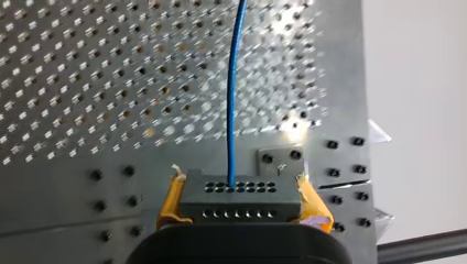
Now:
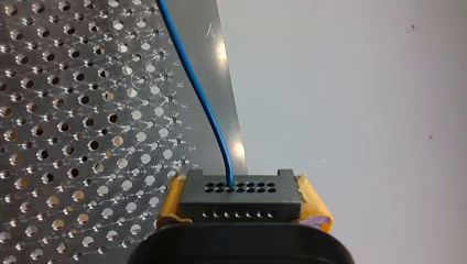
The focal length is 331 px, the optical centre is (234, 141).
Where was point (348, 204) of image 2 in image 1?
[446, 132]
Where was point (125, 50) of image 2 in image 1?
out of view
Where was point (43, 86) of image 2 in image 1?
out of view
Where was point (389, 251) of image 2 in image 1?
out of view
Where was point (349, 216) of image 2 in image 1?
[446, 143]
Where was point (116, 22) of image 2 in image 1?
out of view
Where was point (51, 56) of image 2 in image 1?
out of view
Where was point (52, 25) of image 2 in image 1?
out of view
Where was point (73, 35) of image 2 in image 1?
out of view
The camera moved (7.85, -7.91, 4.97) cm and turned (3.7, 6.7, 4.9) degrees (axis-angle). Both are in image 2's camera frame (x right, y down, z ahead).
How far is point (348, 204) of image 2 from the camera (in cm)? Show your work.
In image 1: (446, 132)
Lens distortion: small
With the camera's turn undone = (446, 132) rotated by (-3.7, -6.7, -4.9) degrees = (394, 138)
Disparity in y = 138 - 204 = -66 px
Pixels from centre = 138 - 141 = -3 px
Depth = (focal length * move down - pixels from centre * move ahead) / disparity = (331 * (-7.91) - (-3) * 4.97) / (-66) = (-2618.21 - (-14.91)) / (-66) = -2603.3 / (-66) = 39.4 cm
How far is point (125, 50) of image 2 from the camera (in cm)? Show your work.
In image 1: out of view, so can't triangulate
Estimated depth: about 29.4 cm
